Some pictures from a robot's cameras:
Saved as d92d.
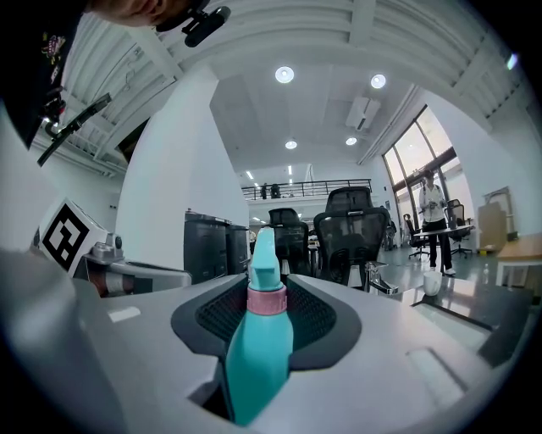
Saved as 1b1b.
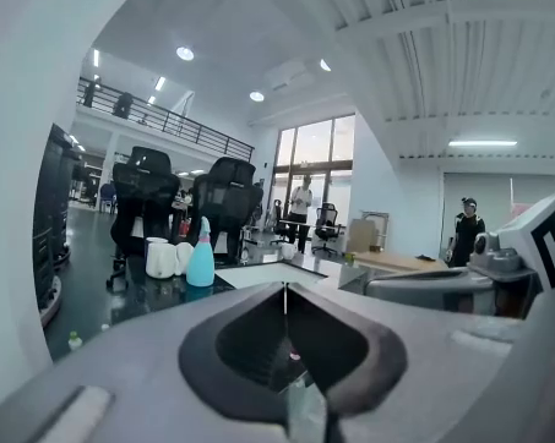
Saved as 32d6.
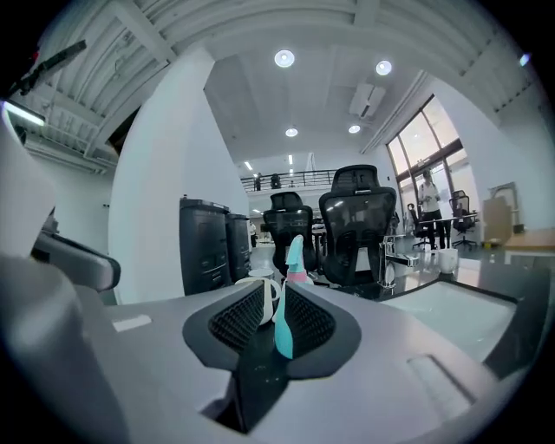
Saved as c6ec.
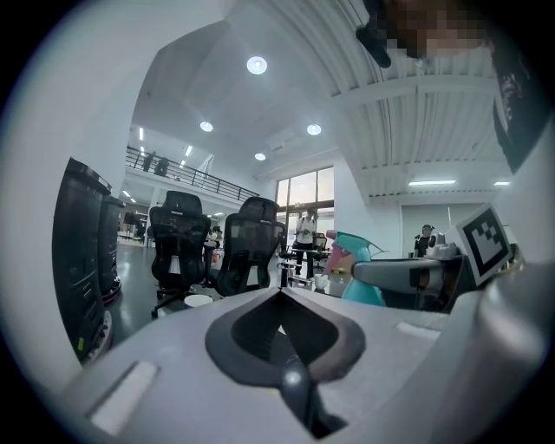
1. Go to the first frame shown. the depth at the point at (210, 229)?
roughly 107.8 cm
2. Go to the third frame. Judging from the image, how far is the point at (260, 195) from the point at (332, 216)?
roughly 538.7 cm
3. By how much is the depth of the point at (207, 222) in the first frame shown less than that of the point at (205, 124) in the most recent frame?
292.0 cm
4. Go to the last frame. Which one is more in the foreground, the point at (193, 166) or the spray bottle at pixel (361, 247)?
the spray bottle at pixel (361, 247)
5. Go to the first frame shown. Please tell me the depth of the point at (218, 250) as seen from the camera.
roughly 113.4 cm
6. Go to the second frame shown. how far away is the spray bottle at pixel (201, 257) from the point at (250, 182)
roughly 88.9 cm
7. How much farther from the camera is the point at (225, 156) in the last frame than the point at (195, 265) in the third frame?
511.8 cm
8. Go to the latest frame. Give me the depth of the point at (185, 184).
roughly 446.6 cm
